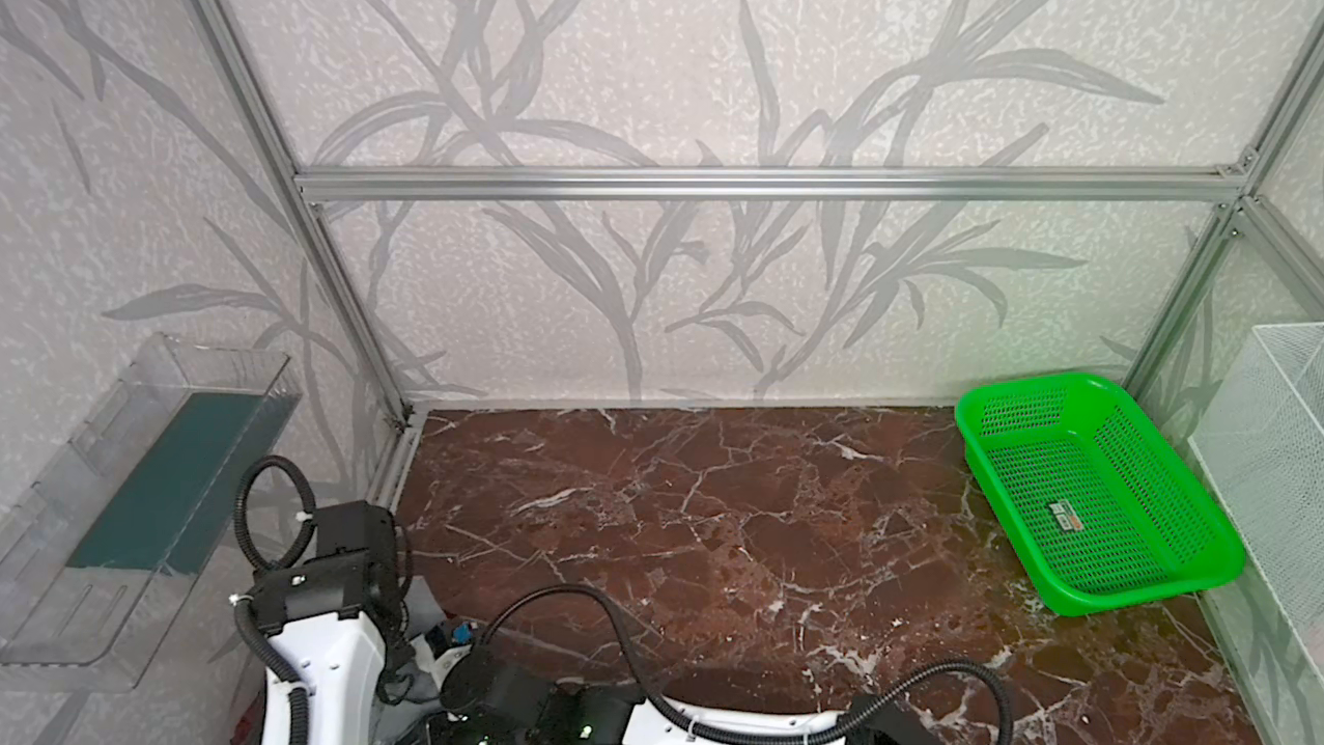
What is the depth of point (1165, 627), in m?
1.002
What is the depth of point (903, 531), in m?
1.097
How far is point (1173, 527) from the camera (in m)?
1.050
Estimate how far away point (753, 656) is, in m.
0.962
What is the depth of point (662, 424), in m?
1.232
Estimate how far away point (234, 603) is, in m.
0.542
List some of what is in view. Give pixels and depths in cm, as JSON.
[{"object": "green plastic basket", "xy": [1090, 505], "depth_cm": 111.5}]
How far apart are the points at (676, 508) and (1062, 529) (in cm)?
55.4
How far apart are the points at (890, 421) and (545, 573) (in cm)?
58.8
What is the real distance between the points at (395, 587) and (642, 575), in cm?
47.5
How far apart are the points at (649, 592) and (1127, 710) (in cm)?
61.7
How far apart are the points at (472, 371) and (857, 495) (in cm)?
64.9
